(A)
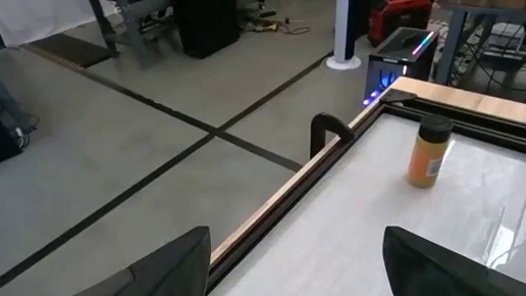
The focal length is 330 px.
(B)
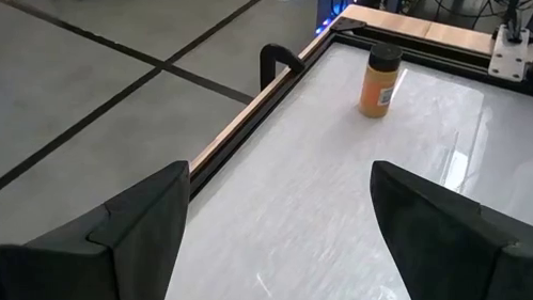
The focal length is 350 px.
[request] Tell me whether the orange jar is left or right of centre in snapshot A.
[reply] Right.
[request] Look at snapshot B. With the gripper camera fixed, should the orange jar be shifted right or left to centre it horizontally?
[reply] Left.
